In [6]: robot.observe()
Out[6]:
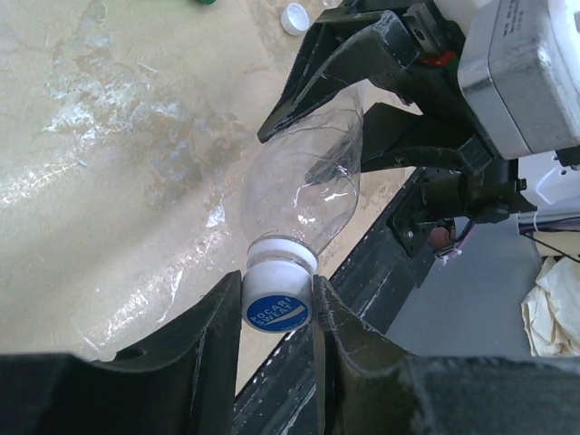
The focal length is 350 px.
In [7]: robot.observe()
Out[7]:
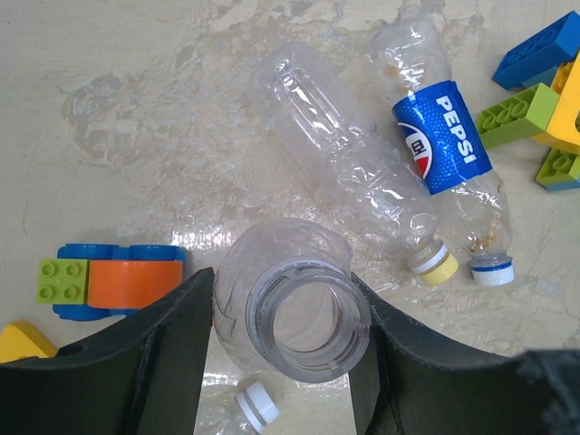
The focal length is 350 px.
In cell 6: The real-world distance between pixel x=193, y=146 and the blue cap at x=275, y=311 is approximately 8.7 in.
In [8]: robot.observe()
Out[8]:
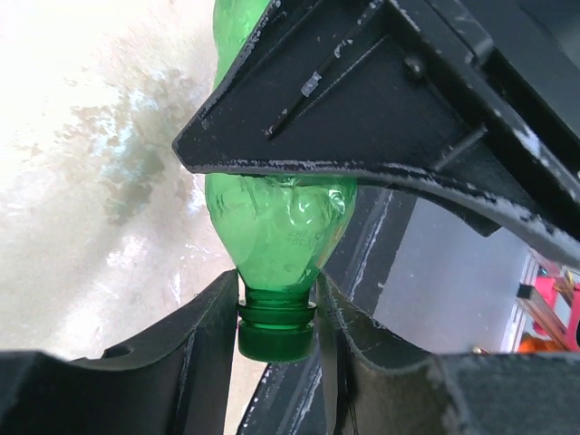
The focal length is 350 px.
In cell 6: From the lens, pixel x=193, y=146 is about 12.5 in away.
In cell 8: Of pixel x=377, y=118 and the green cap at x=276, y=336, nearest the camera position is pixel x=377, y=118.
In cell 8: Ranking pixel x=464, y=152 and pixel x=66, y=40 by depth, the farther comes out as pixel x=66, y=40.
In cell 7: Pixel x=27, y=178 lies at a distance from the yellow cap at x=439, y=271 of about 13.2 in.
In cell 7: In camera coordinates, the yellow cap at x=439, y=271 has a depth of 10.1 in.
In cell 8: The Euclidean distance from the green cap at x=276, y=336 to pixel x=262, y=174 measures 2.3 in.
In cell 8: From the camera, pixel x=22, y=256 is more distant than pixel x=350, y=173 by 4.7 in.
